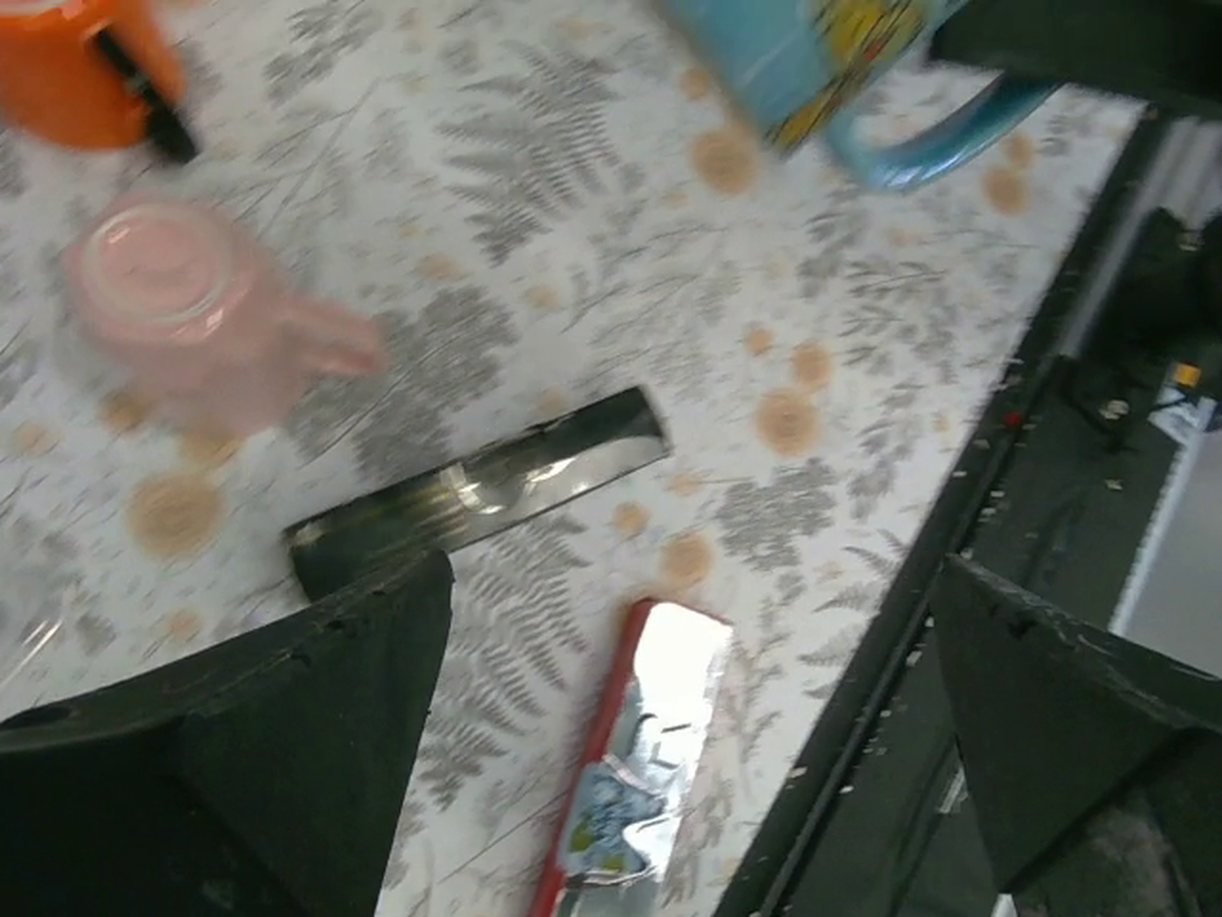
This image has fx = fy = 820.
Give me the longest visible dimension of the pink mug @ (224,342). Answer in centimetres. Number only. 11.2
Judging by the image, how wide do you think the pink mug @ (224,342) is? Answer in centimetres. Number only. 7.6
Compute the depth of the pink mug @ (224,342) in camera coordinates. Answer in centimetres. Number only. 31.6
